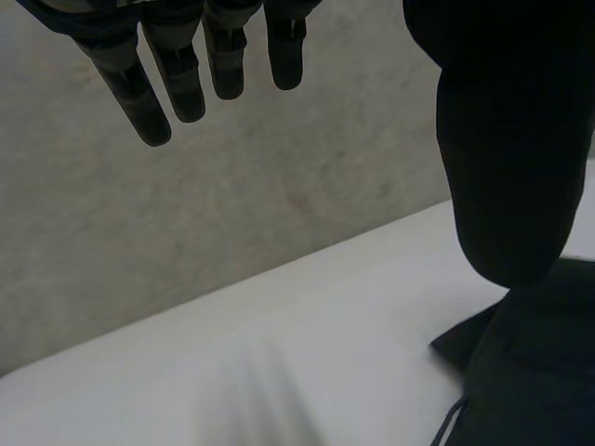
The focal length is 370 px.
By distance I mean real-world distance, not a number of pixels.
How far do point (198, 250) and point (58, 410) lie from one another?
303mm

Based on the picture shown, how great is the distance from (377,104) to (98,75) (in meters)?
0.490

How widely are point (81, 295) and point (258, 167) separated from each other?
371 mm

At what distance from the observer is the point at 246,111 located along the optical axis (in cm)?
64.1

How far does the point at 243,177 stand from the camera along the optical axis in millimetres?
657

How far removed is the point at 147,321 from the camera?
623mm

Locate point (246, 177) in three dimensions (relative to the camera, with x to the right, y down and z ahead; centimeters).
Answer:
(-9.3, -8.9, 65.9)

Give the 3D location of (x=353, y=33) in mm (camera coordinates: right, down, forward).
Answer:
(103, -358, 674)

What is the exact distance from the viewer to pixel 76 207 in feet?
1.921

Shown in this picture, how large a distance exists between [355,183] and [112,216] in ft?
1.456

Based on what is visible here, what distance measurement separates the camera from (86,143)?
22.64 inches

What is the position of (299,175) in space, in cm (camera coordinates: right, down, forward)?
(0.3, -9.6, 68.8)

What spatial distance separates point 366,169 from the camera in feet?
2.383

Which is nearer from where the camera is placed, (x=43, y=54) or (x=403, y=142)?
(x=43, y=54)

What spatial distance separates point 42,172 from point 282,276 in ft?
1.369

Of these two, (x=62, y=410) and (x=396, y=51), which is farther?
(x=396, y=51)

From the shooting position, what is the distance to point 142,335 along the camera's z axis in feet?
1.875

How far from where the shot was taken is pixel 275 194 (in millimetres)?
679

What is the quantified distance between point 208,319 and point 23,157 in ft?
1.235

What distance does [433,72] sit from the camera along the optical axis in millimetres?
733
